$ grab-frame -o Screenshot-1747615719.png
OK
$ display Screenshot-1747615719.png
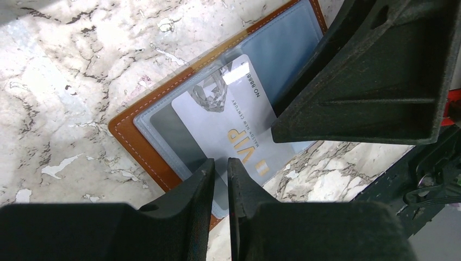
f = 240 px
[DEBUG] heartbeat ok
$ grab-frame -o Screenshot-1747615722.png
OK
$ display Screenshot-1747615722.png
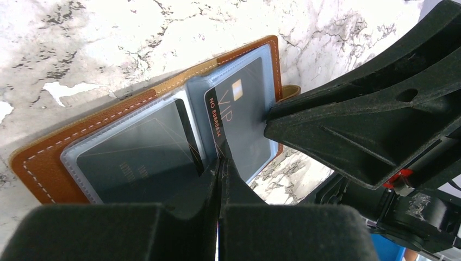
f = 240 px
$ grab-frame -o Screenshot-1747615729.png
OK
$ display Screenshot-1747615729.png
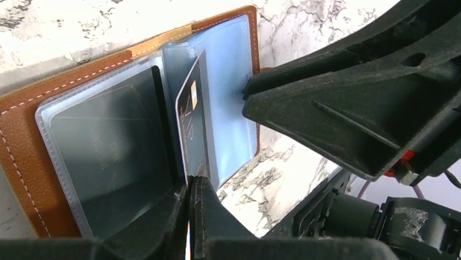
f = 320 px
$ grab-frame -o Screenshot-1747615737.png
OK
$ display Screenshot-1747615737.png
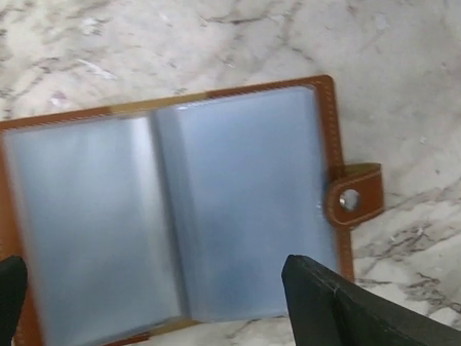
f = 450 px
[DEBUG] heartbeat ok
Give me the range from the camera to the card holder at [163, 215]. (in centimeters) about 19.4 centimeters
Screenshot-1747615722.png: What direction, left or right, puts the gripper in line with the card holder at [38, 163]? left
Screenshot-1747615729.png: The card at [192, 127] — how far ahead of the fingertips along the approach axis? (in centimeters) about 2.1 centimeters
